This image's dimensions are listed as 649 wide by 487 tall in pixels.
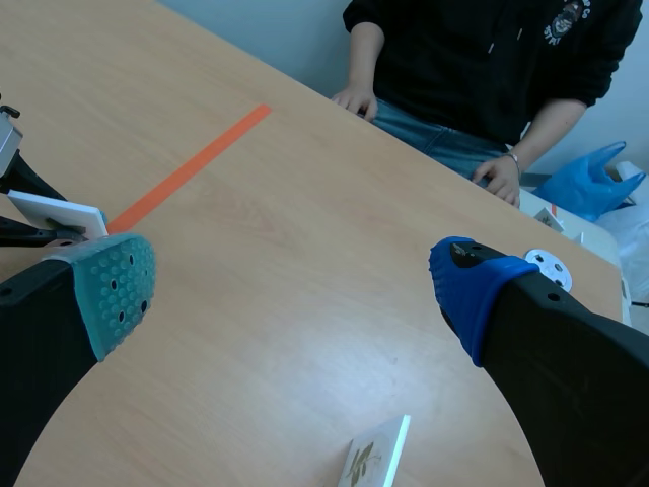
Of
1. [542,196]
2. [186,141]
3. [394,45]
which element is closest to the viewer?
[186,141]

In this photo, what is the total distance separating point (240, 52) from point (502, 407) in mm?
657

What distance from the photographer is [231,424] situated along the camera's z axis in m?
0.34

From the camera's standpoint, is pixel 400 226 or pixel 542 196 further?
pixel 542 196

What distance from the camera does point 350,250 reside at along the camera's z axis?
19.20 inches

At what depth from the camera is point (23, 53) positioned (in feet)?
1.70

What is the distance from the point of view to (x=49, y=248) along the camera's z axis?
1.225ft

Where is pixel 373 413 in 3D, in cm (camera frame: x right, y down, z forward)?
(4.1, 16.4, 37.6)

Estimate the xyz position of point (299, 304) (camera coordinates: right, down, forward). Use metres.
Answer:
(-0.033, 0.067, 0.422)

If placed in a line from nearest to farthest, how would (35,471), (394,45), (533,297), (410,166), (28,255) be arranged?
(533,297)
(35,471)
(28,255)
(410,166)
(394,45)

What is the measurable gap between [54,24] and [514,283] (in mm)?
731

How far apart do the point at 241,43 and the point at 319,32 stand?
0.23 metres

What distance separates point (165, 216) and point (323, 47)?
0.83 m

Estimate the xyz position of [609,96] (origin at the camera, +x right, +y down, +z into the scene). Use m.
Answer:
(0.963, -0.499, 1.350)

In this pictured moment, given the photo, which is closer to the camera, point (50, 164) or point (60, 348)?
point (60, 348)

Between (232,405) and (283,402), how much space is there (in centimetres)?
4.5

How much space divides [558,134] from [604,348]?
3.033 feet

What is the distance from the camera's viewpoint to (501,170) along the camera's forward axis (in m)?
0.79

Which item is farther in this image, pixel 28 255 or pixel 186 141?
pixel 186 141

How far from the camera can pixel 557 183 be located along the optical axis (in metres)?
1.57

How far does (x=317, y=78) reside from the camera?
1.16 metres

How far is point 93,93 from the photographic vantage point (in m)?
0.51

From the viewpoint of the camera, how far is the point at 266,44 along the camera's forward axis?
1.11 metres
